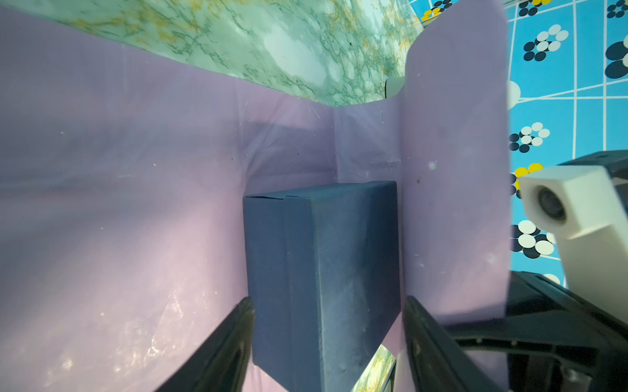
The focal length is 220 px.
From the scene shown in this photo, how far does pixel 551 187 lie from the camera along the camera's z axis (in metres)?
0.119

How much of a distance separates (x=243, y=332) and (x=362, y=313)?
0.101 m

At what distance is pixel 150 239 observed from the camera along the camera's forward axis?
0.123 meters

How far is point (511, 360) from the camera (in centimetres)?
12.1

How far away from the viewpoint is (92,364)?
0.346 ft

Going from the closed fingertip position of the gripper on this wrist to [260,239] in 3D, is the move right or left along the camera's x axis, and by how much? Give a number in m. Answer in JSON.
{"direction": "left", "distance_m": 0.046}

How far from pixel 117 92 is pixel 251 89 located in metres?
0.084

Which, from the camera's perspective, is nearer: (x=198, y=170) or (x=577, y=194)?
(x=577, y=194)

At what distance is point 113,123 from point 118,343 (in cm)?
10.5

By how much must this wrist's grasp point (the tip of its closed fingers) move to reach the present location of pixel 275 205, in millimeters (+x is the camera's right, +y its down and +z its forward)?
(-33, -37, 47)

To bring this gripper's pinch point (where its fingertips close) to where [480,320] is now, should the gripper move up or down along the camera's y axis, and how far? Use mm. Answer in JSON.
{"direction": "down", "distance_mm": 23}

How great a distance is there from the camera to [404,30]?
0.486 m

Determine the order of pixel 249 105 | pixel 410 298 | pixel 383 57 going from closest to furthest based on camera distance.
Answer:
pixel 410 298 → pixel 249 105 → pixel 383 57

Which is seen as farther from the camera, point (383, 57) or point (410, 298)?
point (383, 57)

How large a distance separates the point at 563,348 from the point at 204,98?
23.3 centimetres

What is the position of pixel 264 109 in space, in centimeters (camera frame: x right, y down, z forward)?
(-5.4, -5.7, 18.6)

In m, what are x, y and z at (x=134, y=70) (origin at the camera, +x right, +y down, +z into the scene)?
(-0.105, -0.056, 0.118)

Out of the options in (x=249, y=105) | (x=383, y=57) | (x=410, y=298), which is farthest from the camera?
(x=383, y=57)

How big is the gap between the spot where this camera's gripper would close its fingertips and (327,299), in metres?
0.040

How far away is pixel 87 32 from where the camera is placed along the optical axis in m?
0.105

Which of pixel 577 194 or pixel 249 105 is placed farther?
pixel 249 105

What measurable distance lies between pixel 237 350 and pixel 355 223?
0.309ft

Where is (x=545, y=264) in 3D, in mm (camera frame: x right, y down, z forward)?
(571, 205, 578)

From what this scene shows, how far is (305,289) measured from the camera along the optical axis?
0.129m

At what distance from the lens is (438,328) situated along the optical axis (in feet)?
0.246

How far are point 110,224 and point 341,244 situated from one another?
0.405 feet

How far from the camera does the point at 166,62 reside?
130 millimetres
